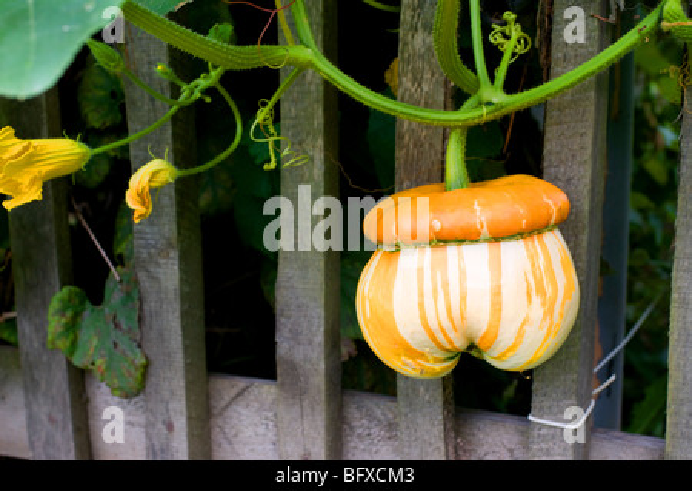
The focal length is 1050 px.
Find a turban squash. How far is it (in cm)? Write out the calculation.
Location: (468, 276)
Edges: (357, 310), (566, 247)
Size in pixels = √((566 − 357)² + (310 − 247)²) = 218 px
Physical size ≈ 17.5 cm
Distance from the camera = focal length × physical size ÷ size in pixels = 1050 × 17.5 ÷ 218 = 84.3 cm
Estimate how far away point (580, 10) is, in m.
0.915
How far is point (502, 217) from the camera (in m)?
0.820
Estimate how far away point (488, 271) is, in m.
0.826
